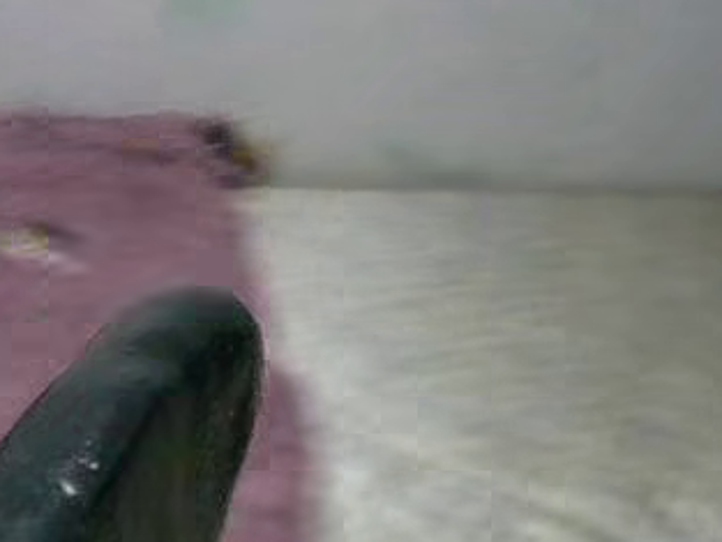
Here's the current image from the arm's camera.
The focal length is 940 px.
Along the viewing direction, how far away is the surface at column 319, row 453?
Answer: 79.6cm
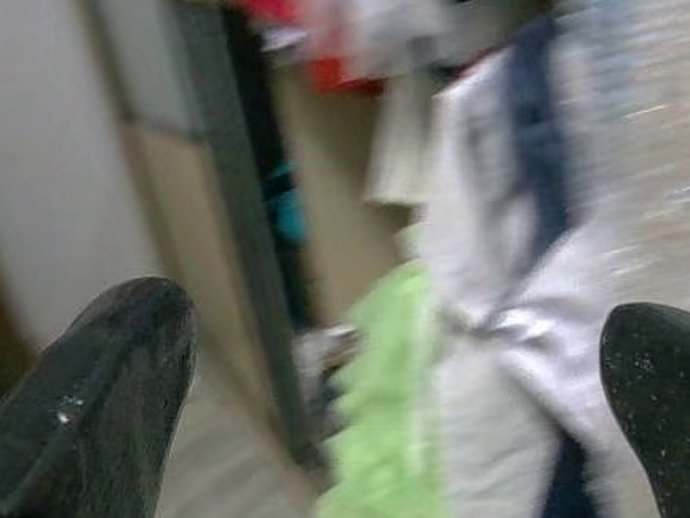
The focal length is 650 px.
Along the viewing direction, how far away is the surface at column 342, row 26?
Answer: 66.1cm
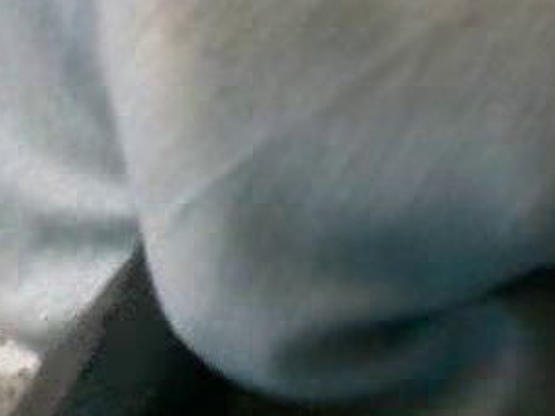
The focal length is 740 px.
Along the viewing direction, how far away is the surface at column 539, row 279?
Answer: 6.2cm
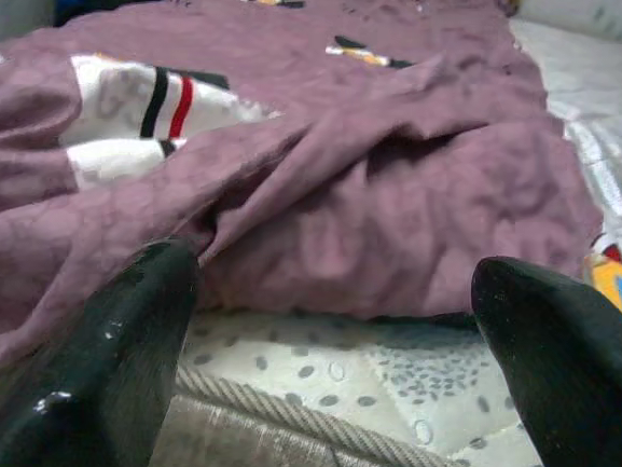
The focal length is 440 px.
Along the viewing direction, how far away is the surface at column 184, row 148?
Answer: 18.6cm
